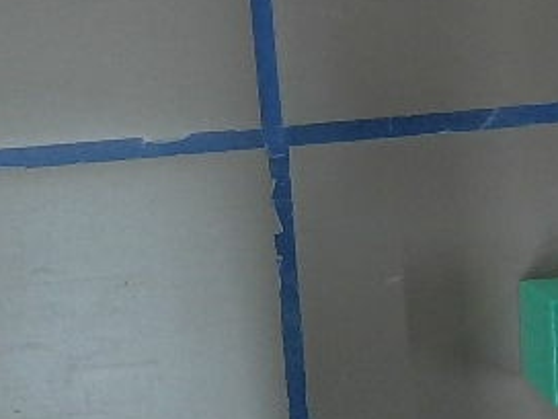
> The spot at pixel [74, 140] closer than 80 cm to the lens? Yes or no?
Yes
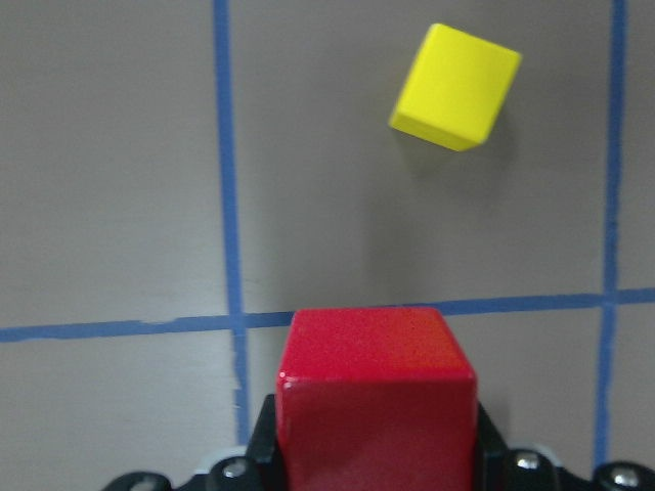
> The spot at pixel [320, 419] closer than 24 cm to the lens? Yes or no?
Yes
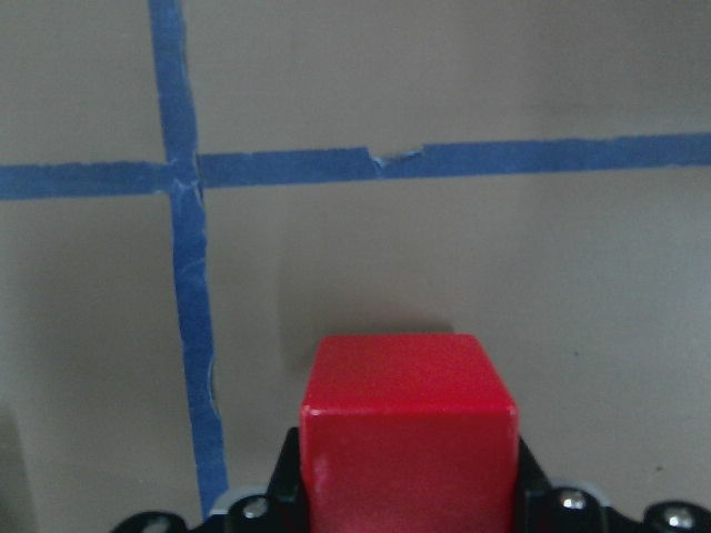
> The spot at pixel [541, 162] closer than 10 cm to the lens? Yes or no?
No
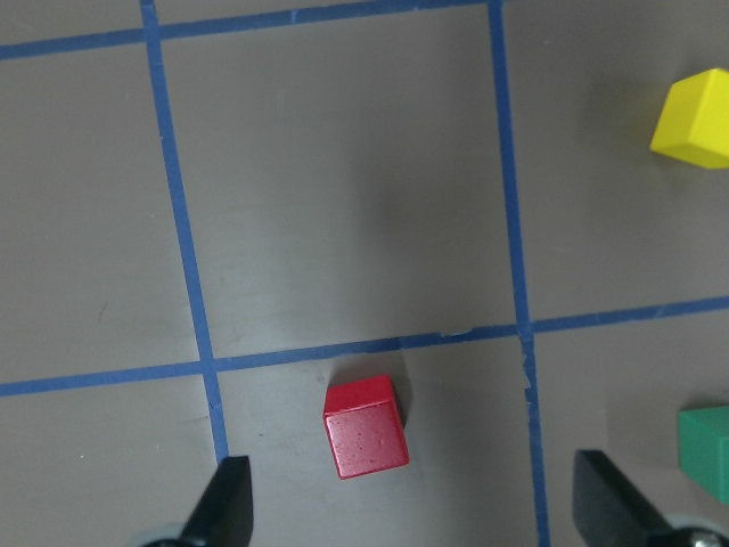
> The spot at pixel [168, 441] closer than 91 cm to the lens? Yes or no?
Yes
